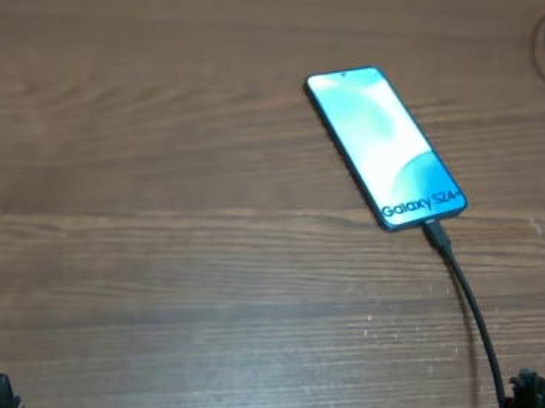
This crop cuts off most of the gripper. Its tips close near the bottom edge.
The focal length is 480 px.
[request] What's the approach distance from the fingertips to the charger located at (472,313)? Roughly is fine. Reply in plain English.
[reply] Ignoring sideways offset, the charger located at (472,313) is ahead of the fingertips along the tool axis by 0.20 m.
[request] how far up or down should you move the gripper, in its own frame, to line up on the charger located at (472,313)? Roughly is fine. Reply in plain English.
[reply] The gripper's vertical error to the charger located at (472,313), expressed in its own frame, is 0.12 m down.
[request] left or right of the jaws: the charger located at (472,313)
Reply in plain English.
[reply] In this image, the charger located at (472,313) sits on the gripper's right.
